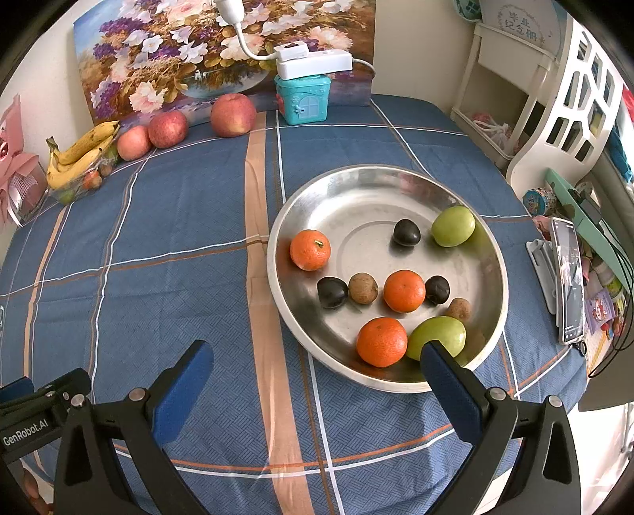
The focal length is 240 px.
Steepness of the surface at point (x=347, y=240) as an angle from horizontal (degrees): 2°
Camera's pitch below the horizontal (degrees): 59°
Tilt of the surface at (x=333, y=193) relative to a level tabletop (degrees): 52°
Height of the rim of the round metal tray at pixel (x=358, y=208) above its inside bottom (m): 0.03 metres
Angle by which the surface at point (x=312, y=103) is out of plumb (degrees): 4°
